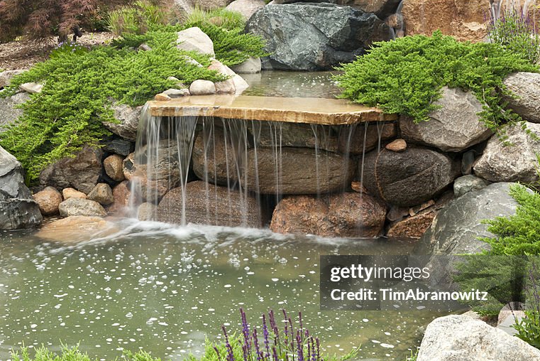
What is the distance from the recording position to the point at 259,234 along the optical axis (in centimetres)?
852

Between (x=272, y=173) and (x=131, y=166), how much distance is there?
7.05ft

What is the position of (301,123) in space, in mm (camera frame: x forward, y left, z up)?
(8459, -394, 723)

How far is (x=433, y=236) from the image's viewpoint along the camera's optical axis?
749cm

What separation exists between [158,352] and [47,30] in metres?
7.10

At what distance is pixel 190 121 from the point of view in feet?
29.4

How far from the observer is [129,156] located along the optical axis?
31.3 ft

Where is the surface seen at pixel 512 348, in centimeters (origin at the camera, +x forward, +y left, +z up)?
(372, -136, -94)

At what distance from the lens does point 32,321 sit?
602cm

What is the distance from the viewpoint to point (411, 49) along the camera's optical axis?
9.01 metres

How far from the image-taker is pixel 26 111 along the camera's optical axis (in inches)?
383

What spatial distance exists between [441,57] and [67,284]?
17.5 ft

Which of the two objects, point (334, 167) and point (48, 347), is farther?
point (334, 167)

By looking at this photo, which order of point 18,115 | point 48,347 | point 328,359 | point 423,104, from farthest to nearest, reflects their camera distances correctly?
point 18,115 → point 423,104 → point 48,347 → point 328,359

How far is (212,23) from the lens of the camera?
13463 millimetres

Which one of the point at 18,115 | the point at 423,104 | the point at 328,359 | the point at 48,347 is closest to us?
the point at 328,359

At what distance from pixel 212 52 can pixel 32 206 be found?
171 inches

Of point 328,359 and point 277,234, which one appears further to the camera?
point 277,234

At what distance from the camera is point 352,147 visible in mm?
8446

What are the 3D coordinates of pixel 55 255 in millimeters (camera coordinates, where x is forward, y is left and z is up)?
(7712, 2524, -881)

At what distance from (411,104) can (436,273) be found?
85.0 inches

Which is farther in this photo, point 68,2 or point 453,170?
point 68,2

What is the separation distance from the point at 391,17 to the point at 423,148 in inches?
254
